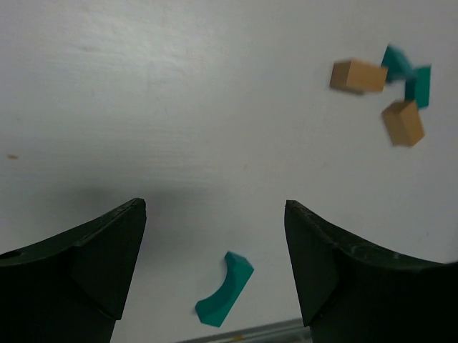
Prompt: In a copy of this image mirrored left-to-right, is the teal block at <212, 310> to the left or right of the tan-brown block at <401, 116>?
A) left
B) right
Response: B

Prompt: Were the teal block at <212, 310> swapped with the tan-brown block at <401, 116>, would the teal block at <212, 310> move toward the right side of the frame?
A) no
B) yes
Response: B

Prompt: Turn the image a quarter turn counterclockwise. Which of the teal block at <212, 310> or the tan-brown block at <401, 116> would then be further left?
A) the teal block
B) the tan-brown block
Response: B

